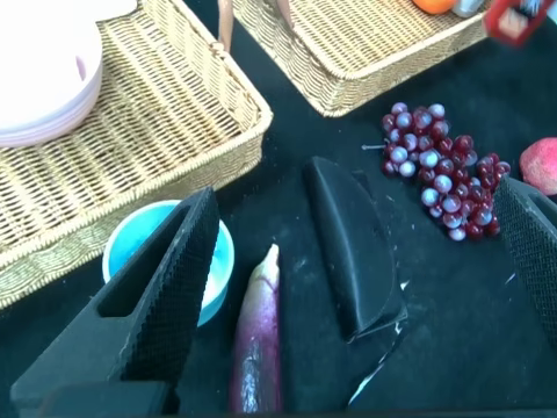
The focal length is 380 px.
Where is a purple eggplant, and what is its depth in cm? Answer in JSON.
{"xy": [257, 379], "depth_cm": 27.2}
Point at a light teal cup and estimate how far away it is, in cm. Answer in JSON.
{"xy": [143, 221], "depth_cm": 24.9}
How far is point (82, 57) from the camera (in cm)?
30.5
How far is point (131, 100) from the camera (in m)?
0.376
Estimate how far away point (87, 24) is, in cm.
29.9
